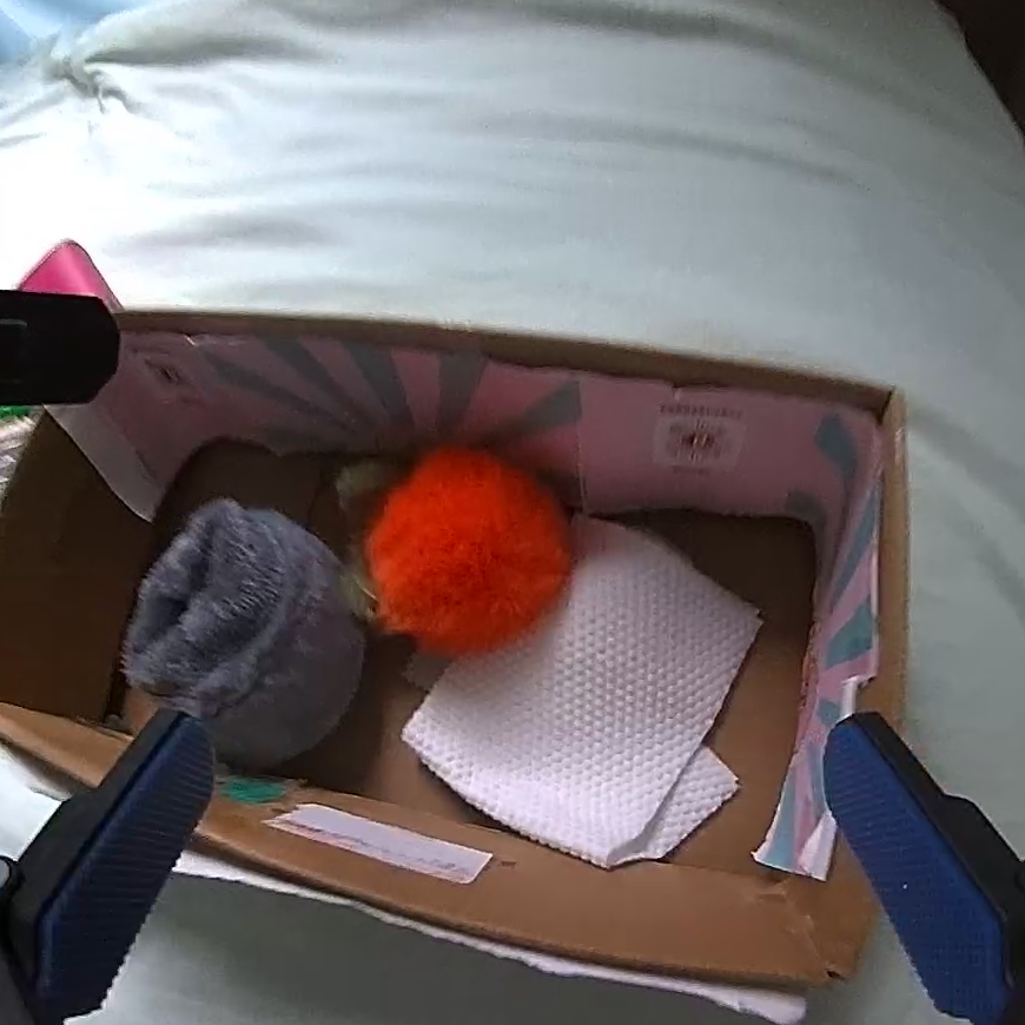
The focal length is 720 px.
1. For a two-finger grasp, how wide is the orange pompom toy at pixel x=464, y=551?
~65mm
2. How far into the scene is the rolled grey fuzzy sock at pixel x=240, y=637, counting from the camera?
~209mm
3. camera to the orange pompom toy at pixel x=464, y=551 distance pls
~216mm
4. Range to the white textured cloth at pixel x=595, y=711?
~225mm
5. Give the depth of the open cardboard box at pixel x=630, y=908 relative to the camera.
~170mm
